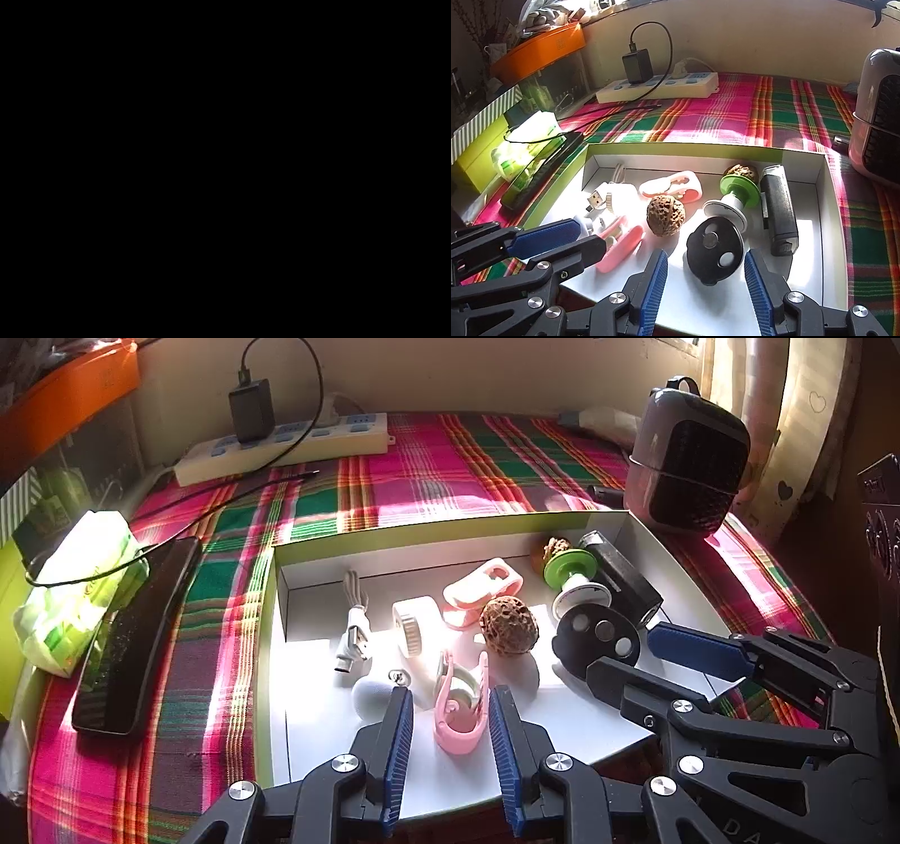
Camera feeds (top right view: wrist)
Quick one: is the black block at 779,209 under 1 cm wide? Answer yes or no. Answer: No.
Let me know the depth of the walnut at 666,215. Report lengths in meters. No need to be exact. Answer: Approximately 0.16 m.
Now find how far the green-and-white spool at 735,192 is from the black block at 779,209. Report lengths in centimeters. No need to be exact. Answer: Approximately 4 cm.
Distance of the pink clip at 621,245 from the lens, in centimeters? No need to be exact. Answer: Approximately 15 cm.
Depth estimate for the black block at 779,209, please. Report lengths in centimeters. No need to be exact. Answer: Approximately 14 cm.
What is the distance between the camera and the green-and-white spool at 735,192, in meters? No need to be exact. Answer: Approximately 0.16 m.
